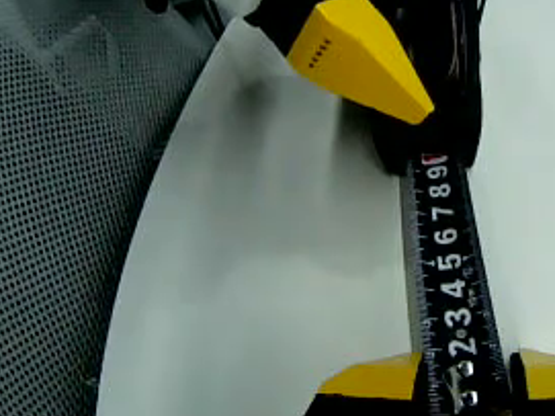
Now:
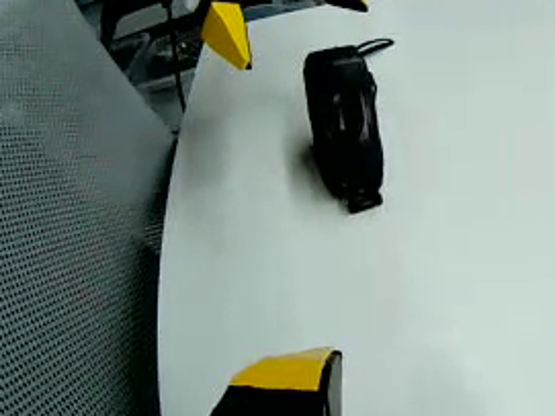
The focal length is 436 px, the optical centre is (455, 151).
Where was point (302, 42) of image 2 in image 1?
out of view
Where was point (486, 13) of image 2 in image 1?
out of view
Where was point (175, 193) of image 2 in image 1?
[173, 133]
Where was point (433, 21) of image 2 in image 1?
out of view
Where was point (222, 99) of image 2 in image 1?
hidden
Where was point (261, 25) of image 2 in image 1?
out of view
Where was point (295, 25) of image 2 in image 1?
out of view
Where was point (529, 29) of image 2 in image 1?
out of view
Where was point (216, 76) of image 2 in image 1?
out of view
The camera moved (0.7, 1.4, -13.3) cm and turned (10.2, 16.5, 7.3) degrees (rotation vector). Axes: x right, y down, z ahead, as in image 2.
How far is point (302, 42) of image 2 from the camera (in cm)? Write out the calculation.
In image 1: out of view, so can't triangulate
Estimated depth ~ 49.7 cm
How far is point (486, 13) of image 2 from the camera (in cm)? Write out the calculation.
In image 1: out of view, so can't triangulate
Estimated depth ~ 57.8 cm
